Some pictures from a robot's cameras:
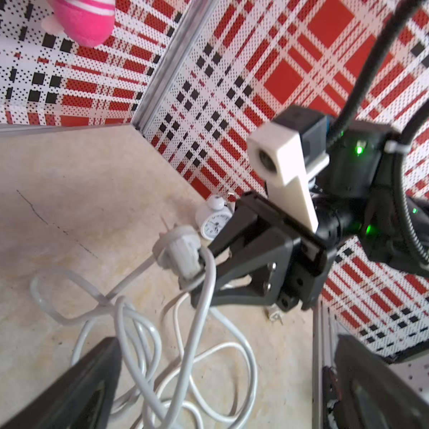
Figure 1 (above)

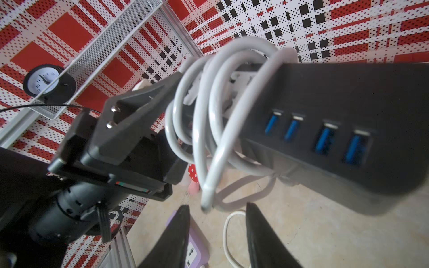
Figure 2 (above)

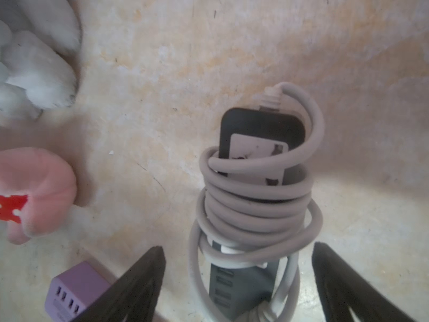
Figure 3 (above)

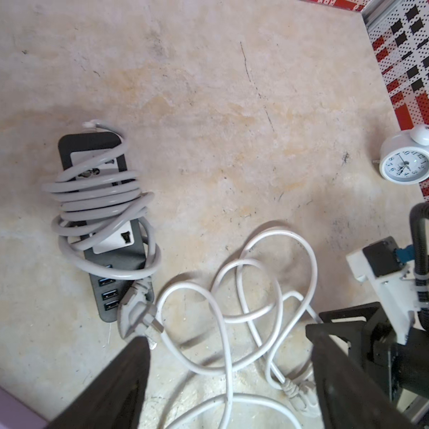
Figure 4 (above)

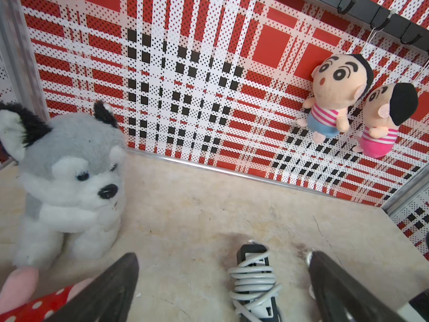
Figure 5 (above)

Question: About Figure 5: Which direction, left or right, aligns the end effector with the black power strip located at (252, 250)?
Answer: right

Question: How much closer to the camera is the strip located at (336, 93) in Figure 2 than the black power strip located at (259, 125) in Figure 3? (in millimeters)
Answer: 39 millimeters

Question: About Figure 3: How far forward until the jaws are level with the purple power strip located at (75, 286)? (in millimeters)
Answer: 63 millimeters

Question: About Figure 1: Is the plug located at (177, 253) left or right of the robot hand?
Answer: left

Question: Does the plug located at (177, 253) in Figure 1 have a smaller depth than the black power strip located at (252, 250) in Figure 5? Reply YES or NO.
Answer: YES

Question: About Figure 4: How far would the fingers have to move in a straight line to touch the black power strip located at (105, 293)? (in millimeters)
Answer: 169 millimeters

